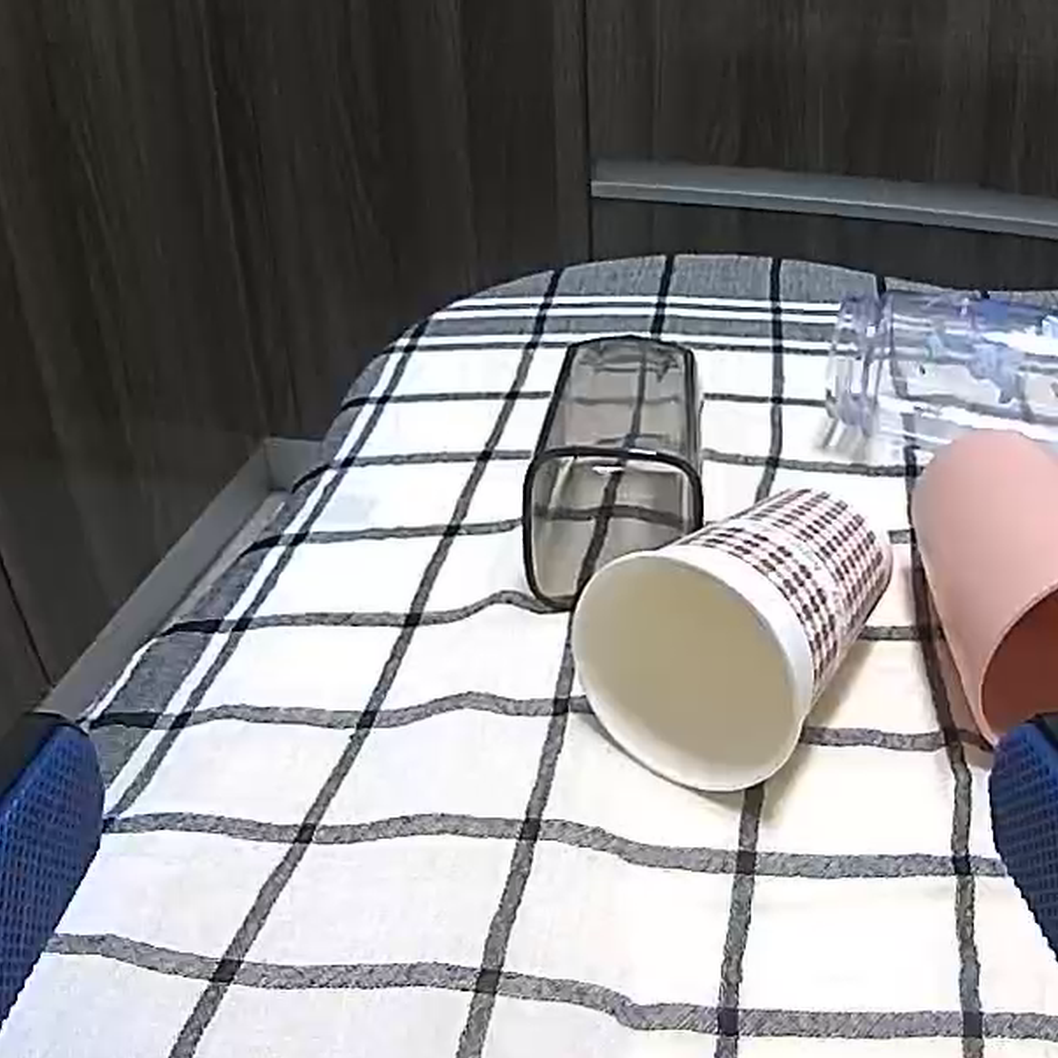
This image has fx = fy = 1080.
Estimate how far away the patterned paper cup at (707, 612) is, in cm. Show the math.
Real size: about 6.4 cm
Edges: (617, 561), (825, 679)
Size in pixels = sqrt((825 - 617)^2 + (679 - 561)^2) = 239 px
Distance = focal length * real size / size in pixels = 1080 * 6.4 / 239 = 28.9 cm
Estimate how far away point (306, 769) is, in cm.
30.2
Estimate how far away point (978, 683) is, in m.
0.279
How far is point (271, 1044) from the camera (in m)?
0.220
